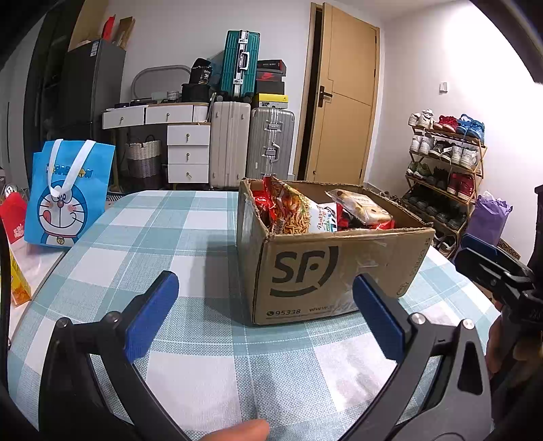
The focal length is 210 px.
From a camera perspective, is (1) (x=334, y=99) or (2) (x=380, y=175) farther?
(2) (x=380, y=175)

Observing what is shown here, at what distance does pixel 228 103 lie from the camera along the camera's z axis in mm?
1549

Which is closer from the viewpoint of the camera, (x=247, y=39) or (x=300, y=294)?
(x=300, y=294)

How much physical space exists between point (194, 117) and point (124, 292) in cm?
169.4

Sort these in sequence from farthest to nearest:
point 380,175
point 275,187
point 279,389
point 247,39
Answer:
point 380,175, point 247,39, point 275,187, point 279,389

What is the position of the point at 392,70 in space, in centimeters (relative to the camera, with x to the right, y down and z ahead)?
(157.3, -180.0, 179.7)

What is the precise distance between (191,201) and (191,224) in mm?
118

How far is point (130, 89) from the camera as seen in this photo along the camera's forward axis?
5.043ft

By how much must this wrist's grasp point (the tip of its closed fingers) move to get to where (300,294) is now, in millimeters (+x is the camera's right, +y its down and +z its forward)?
(33, 42, 56)

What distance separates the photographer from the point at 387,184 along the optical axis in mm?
2191

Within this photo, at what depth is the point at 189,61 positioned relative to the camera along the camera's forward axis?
1601 millimetres

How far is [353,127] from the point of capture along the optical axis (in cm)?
220.8

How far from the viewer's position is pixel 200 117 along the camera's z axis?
1590 millimetres

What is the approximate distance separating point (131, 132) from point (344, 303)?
222.9cm

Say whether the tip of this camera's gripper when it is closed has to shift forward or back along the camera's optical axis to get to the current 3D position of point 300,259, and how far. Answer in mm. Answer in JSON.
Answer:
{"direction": "forward", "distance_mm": 36}

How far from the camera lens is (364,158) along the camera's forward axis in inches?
96.39

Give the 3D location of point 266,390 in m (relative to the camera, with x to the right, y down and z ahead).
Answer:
(0.000, 0.159, 0.138)

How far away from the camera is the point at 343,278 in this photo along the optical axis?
18.6 centimetres

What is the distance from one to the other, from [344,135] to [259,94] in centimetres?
113.7

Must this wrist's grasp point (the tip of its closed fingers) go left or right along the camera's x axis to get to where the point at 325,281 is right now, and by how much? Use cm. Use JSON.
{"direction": "right", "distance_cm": 5.5}

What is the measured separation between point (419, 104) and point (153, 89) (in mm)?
2761

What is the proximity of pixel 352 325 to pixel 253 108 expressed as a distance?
192.7cm

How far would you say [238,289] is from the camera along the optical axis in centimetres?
25.9

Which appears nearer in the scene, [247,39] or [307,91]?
[247,39]

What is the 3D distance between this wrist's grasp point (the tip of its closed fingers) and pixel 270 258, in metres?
0.032

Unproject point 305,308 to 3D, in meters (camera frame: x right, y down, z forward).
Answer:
(0.040, 0.097, 0.197)

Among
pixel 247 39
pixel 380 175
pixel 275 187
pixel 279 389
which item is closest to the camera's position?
pixel 279 389
